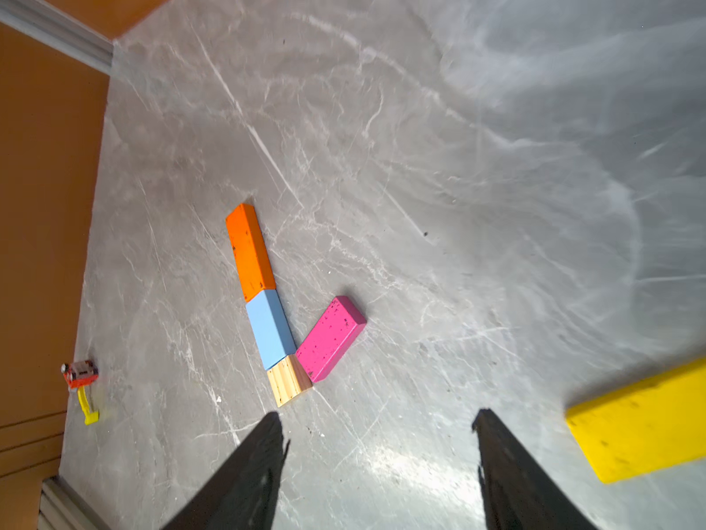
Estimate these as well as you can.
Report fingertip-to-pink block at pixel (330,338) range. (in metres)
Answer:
0.137 m
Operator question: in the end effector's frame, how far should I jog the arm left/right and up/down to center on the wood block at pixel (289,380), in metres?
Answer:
left: 0.077 m, then down: 0.105 m
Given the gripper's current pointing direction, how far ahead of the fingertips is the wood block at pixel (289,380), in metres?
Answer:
0.113 m
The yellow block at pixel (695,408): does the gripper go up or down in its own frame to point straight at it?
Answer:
down
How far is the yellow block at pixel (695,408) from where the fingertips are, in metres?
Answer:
0.141 m
